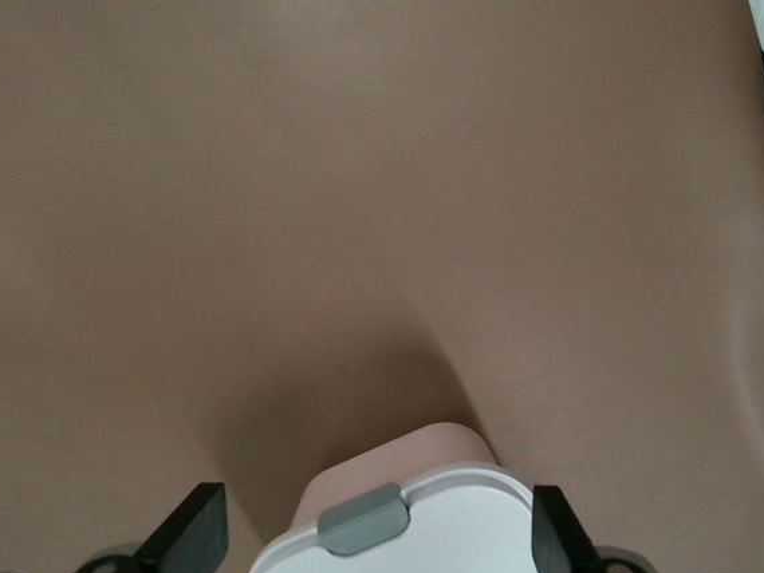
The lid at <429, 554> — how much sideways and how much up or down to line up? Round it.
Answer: 1 inch right and 5 inches down, then it's aligned.
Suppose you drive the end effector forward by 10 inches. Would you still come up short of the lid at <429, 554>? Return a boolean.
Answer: false
